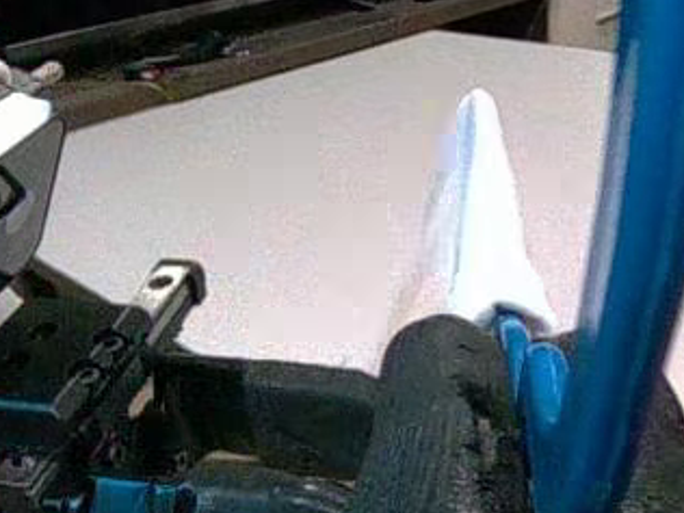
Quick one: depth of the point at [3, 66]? Approximately 17.0 centimeters
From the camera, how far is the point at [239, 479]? Approximately 16.0 centimeters
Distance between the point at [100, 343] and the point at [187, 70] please Approximately 115.1 centimeters
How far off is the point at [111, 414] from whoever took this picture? Approximately 18.0 centimeters
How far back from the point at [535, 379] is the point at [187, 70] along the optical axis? Approximately 121.5 centimeters
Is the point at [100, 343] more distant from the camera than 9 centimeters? Yes
